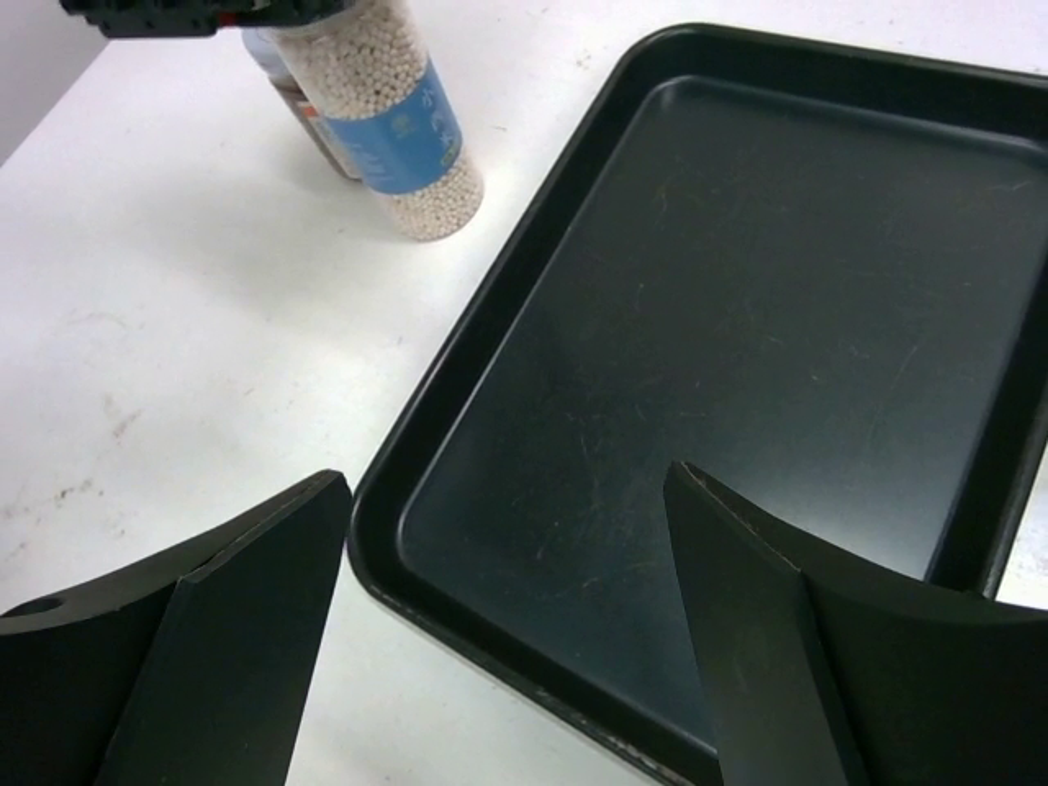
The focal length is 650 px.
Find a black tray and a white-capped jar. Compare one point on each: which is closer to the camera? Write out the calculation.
Black tray: pixel (770, 279), depth ≈ 30.8 cm
White-capped jar: pixel (357, 61), depth ≈ 26.3 cm
Compare the depths: 26.3 < 30.8
Closer: white-capped jar
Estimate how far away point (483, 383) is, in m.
0.323
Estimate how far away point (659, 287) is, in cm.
32.1
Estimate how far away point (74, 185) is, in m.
0.476
